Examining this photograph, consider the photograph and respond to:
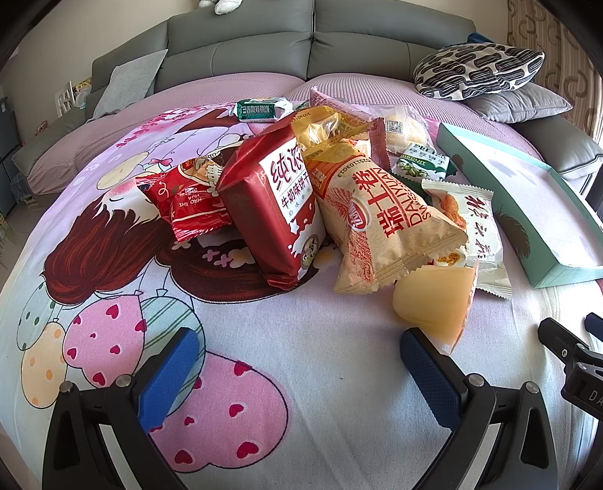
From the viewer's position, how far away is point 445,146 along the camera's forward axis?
0.776 feet

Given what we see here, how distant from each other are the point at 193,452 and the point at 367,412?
0.250 feet

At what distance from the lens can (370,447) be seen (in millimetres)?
67

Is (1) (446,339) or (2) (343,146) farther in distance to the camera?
(2) (343,146)

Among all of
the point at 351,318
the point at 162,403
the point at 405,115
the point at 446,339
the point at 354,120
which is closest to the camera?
the point at 162,403

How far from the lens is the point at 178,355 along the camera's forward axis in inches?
3.13

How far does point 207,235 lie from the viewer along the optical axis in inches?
5.84

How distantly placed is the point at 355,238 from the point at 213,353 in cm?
8.1

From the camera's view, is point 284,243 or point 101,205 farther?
point 101,205

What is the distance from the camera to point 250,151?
89 millimetres

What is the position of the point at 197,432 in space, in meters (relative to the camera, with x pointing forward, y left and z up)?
(0.069, 0.044, -0.077)

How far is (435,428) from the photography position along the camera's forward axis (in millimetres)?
69

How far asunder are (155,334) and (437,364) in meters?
0.13

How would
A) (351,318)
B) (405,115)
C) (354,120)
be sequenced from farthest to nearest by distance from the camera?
(405,115), (354,120), (351,318)

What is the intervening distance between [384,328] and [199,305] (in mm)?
93

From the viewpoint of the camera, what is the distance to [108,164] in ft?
0.73

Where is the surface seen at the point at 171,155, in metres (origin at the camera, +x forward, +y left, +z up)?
(0.210, 0.135, 0.096)

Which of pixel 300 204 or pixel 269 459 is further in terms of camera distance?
pixel 300 204

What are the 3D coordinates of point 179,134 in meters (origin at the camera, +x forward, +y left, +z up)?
(0.248, 0.151, 0.141)

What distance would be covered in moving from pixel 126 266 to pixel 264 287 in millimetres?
97

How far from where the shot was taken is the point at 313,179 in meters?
0.13

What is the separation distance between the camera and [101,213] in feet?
0.52

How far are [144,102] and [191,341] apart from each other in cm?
94.2
